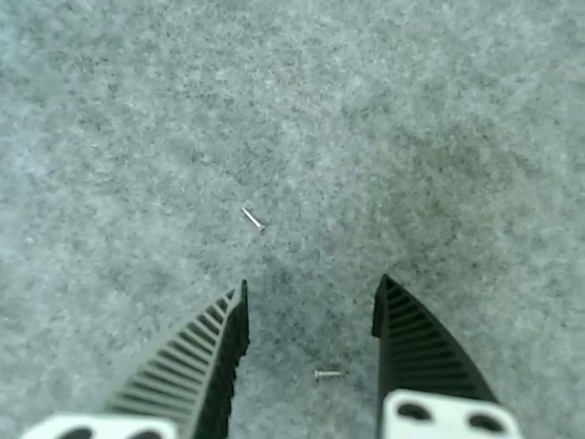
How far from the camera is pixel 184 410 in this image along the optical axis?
0.259 ft

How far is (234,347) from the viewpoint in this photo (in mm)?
110

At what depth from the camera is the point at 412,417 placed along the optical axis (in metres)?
0.07

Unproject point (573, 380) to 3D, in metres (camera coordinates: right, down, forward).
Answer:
(0.125, 0.070, 0.178)

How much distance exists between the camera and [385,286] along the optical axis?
0.369 feet

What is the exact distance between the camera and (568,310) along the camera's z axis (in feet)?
0.56

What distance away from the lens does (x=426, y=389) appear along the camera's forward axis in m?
0.08

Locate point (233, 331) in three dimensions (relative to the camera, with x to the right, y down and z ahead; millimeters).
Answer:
(-13, 30, 109)

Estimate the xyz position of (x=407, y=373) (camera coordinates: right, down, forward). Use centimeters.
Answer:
(2.4, 3.1, 8.1)

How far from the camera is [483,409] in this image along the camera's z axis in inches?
2.75

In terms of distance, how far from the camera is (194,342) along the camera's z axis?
0.315 feet

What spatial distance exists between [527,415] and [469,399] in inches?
5.47

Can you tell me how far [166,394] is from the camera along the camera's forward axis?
0.08 metres
